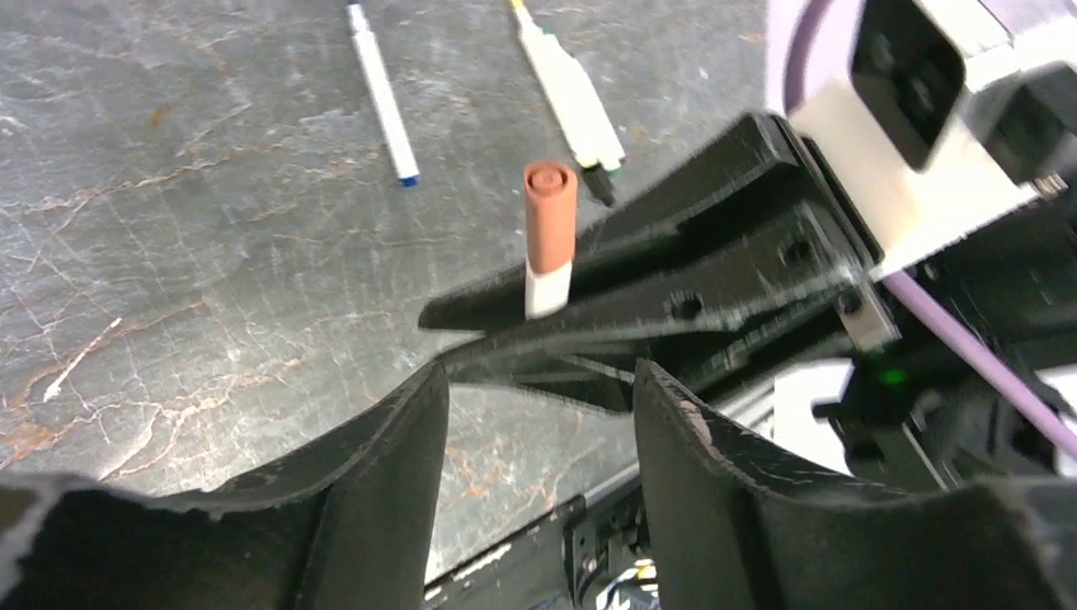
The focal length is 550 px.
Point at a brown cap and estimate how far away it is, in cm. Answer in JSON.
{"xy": [551, 184], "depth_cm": 12.3}
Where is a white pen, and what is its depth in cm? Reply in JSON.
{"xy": [368, 51], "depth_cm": 25.0}
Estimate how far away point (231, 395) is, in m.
0.23
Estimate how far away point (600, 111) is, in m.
0.37
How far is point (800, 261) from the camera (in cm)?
14.1
